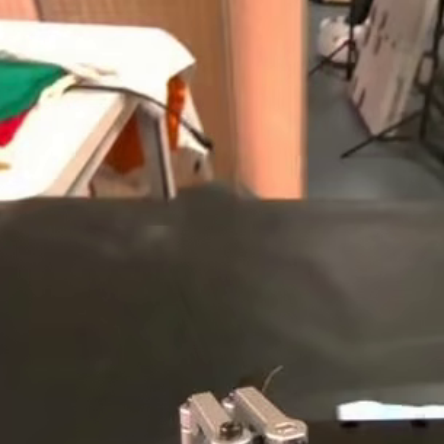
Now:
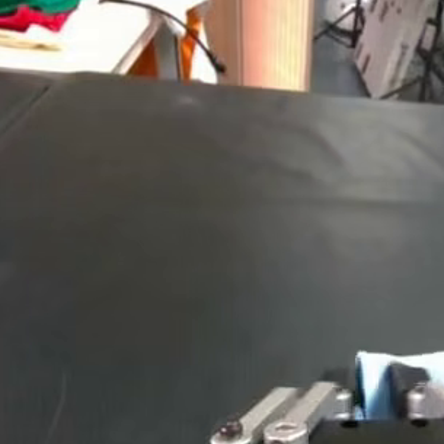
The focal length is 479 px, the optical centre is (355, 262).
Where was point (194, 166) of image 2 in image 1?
[156, 343]
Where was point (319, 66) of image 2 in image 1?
[315, 103]
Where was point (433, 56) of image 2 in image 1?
[431, 88]
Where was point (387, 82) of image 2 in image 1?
[386, 117]
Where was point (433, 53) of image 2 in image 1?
[431, 85]
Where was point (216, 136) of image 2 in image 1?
[187, 284]
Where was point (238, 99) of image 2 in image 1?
[216, 221]
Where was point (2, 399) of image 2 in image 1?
out of view
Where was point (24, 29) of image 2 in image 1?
out of view
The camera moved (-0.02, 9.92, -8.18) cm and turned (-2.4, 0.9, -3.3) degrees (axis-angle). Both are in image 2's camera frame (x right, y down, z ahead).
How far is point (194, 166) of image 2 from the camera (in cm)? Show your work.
In image 1: (156, 343)
Lens distortion: small
Corrected for the turn = (156, 343) rotated by (2.4, -0.9, 3.3) degrees = (145, 311)
Parallax in y = 311 - 166 = 145 px
Pixels from centre = 311 - 262 = 49 px
Depth = (focal length * move down - pixels from centre * move ahead) / parallax = (479 * 9.92 - 49 * (-8.18)) / 145 = (4751.68 - (-400.82)) / 145 = 5152.5 / 145 = 35.5 cm
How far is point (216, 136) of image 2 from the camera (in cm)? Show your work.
In image 1: (187, 284)
Lens distortion: small
Corrected for the turn = (187, 284) rotated by (2.4, -0.9, 3.3) degrees = (178, 254)
Parallax in y = 254 - 136 = 118 px
Pixels from centre = 254 - 262 = -8 px
Depth = (focal length * move down - pixels from centre * move ahead) / parallax = (479 * 9.92 - (-8) * (-8.18)) / 118 = (4751.68 - 65.44) / 118 = 4686.24 / 118 = 39.7 cm
